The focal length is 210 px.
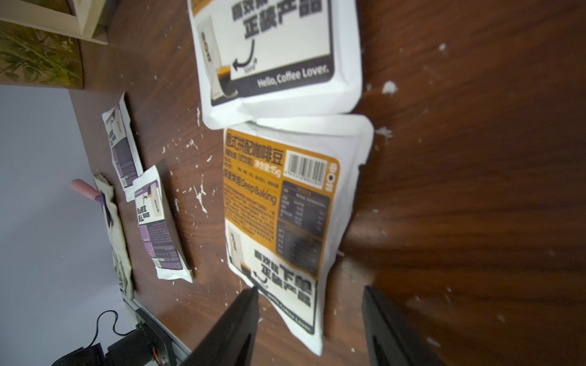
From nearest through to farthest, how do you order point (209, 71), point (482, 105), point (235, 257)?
point (482, 105) < point (209, 71) < point (235, 257)

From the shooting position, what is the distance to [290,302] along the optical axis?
117mm

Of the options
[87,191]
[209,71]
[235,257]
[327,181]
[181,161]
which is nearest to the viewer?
[327,181]

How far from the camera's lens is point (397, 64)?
0.074 meters

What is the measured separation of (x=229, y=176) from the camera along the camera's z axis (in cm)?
13.2

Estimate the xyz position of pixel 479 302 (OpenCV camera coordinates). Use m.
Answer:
(0.063, 0.039, 0.072)

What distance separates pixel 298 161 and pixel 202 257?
6.37 inches

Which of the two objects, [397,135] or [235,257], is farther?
[235,257]

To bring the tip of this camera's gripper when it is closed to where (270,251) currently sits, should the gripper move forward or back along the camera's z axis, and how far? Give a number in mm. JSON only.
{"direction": "forward", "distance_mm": 23}

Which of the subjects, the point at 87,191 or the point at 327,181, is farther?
the point at 87,191

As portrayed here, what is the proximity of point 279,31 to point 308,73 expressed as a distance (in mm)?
20

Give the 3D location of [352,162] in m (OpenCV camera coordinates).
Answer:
(0.021, -0.009, 0.085)

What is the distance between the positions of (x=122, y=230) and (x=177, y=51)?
414 millimetres

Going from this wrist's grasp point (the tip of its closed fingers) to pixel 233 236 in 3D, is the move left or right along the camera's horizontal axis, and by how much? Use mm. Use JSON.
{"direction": "left", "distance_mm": 46}

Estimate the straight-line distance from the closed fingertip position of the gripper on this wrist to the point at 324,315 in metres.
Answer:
0.031

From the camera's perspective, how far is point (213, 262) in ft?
0.624

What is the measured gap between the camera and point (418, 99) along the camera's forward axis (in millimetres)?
72

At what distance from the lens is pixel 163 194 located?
0.218m

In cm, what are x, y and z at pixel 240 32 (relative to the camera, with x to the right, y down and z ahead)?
(-2.7, -6.4, 9.2)

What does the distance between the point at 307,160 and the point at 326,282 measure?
64 mm

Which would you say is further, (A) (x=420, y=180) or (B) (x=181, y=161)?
(B) (x=181, y=161)

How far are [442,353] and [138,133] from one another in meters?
0.335

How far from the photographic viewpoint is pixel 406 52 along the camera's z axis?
0.236ft

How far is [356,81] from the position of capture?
0.076 m

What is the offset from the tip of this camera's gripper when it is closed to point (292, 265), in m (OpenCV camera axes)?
(-0.005, -0.010, 0.014)

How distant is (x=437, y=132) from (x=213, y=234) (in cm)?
17.5

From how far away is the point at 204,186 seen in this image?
176mm
